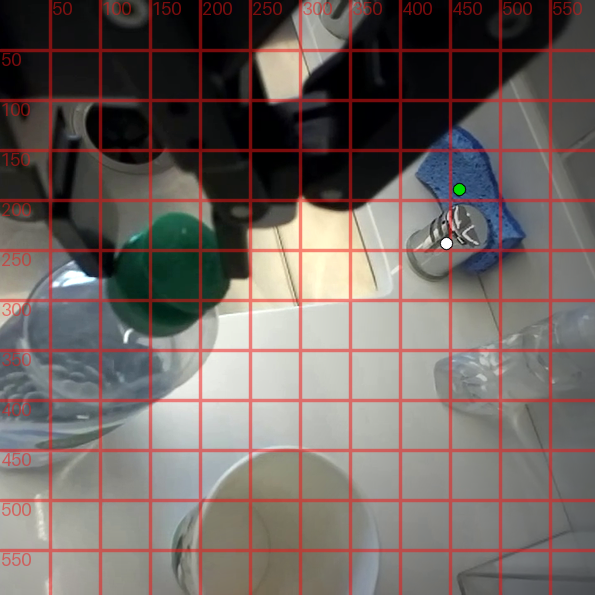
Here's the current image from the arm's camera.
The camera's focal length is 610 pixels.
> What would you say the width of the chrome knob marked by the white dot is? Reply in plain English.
Just about 4.1 cm.
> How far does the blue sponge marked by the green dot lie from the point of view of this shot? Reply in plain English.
Estimated at 50.2 cm.
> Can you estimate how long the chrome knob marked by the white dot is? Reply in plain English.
My estimate is 7.1 cm.
